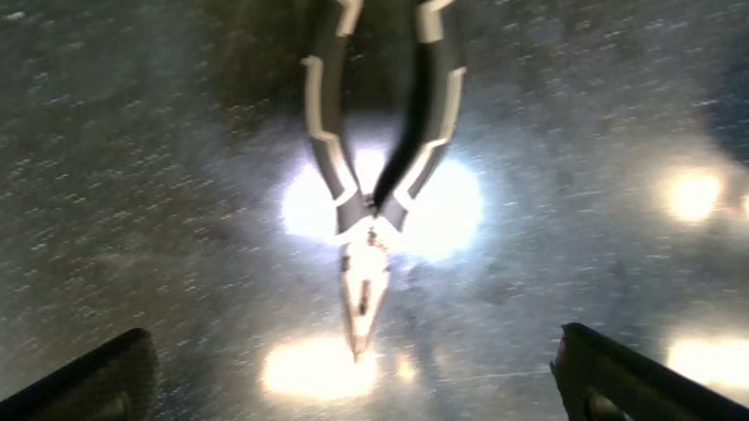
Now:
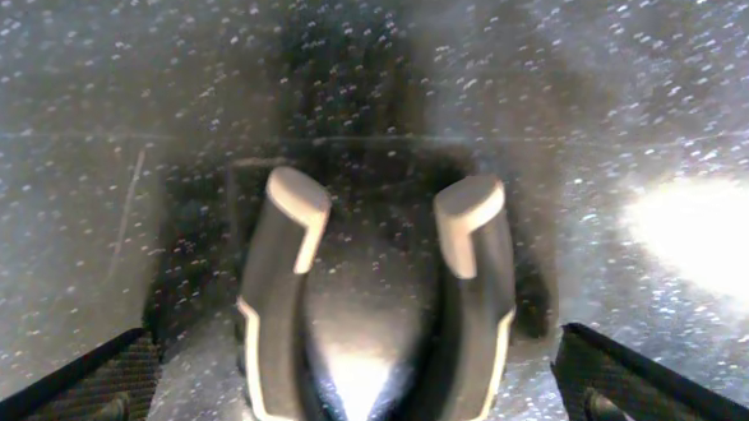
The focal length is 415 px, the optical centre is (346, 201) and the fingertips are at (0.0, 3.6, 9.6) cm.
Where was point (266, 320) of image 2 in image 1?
[326, 63]
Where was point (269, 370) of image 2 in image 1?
[325, 100]
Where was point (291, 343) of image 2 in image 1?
[337, 84]
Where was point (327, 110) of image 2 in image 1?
out of view
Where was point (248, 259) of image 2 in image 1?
[313, 32]
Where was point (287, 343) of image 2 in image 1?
[335, 83]
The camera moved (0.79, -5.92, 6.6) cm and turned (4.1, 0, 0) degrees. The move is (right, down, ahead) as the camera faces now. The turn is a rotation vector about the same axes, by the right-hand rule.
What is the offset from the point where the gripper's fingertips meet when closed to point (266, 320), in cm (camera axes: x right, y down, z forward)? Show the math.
In image 1: (326, 63)
Lens distortion: small
Without the rotation = (326, 63) rotated by (-4.1, 0, 0) degrees = (326, 95)
Parallax in y = 95 − 320 = -225 px
Pixels from centre = 95 − 201 = -106 px
Depth = (focal length × move down − pixels from centre × move ahead) / parallax = (415 × (-5.92) − (-106) × 6.6) / (-225) = (-2456.8 − (-699.6)) / (-225) = -1757.2 / (-225) = 7.8 cm
Right of the camera = (x − centre x) × depth / focal length = (266 − 346) × 7.8 / 415 = -1.5 cm
Down from the camera = (y − centre y) × depth / focal length = (320 − 201) × 7.8 / 415 = 2.2 cm
From the fingertips = (right, down, depth) − fingertips = (-1.5, 2.2, 7.8) − (0.0, 3.6, 9.6) = (-1.5, -1.4, -1.8) cm
Is that point where the fingertips would close? no
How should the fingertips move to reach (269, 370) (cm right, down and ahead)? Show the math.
In image 1: (325, 100)
Lens distortion: small
Without the rotation = (325, 100) rotated by (-4.1, 0, 0) degrees = (325, 131)
Parallax in y = 131 − 370 = -239 px
Pixels from centre = 131 − 201 = -70 px
Depth = (focal length × move down − pixels from centre × move ahead) / parallax = (415 × (-5.92) − (-70) × 6.6) / (-239) = (-2456.8 − (-462)) / (-239) = -1994.8 / (-239) = 8.3 cm
Right of the camera = (x − centre x) × depth / focal length = (269 − 346) × 8.3 / 415 = -1.5 cm
Down from the camera = (y − centre y) × depth / focal length = (370 − 201) × 8.3 / 415 = 3.4 cm
From the fingertips = (right, down, depth) − fingertips = (-1.5, 3.4, 8.3) − (0.0, 3.6, 9.6) = (-1.5, -0.2, -1.3) cm
Is that point where the fingertips would close? yes
